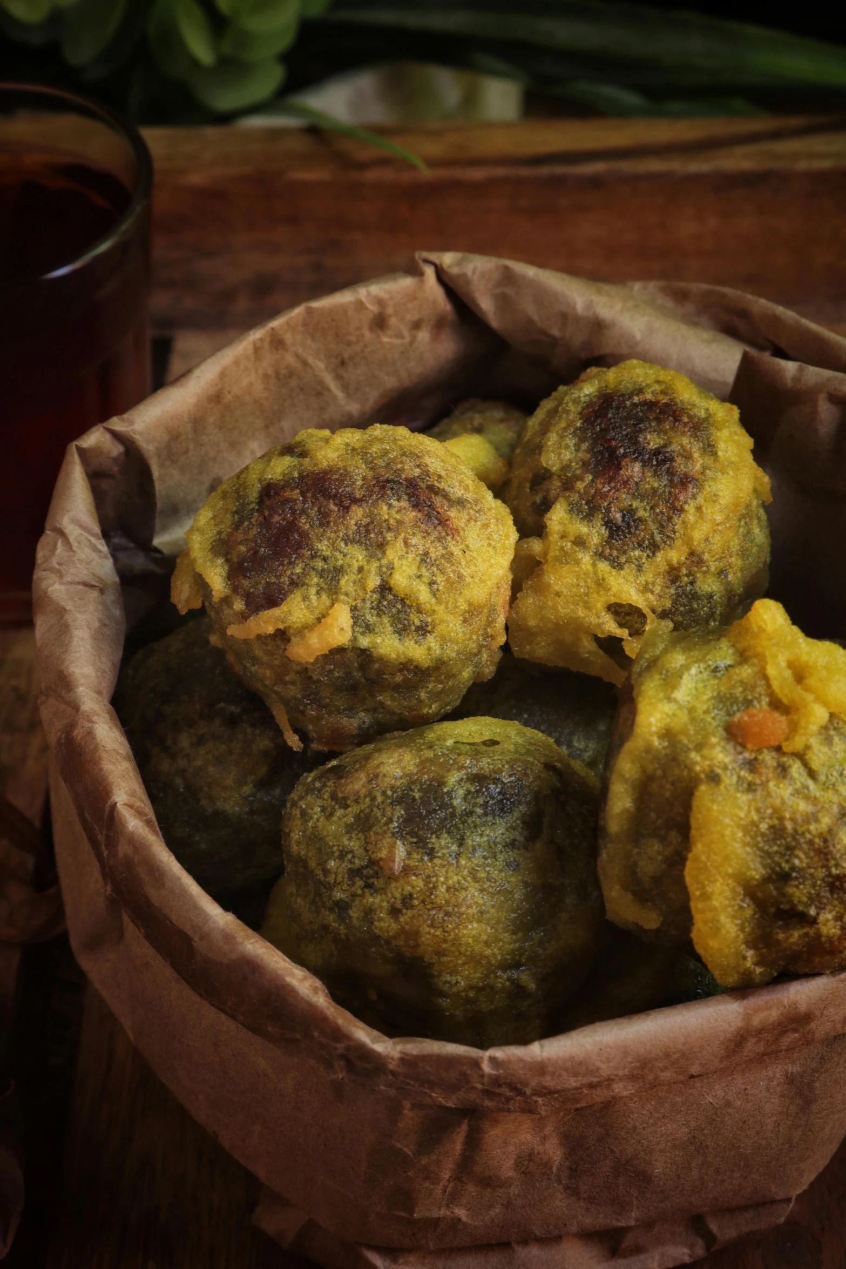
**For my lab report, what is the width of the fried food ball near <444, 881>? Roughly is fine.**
4 cm

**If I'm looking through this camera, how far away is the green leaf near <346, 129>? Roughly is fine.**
42 cm

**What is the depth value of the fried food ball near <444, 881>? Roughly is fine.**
25 cm

